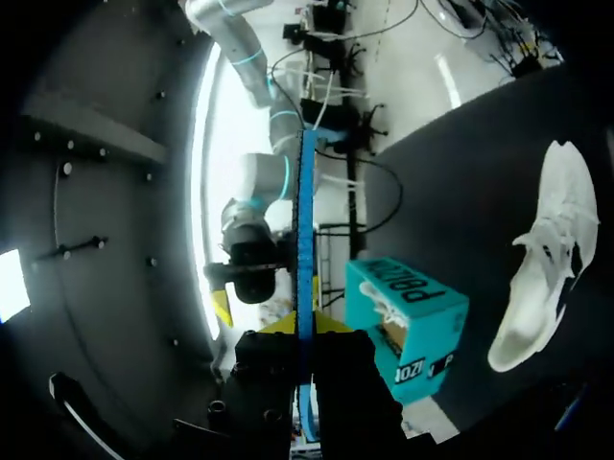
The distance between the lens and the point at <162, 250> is 2.61 m.
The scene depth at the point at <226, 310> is 0.17 m.
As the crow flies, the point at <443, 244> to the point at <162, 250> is 3.44 m.
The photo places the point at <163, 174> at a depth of 2.46 m.
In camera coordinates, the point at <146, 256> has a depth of 2.32 m.
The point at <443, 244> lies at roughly 0.38 m from the camera.
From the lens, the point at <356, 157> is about 3.00 m away.
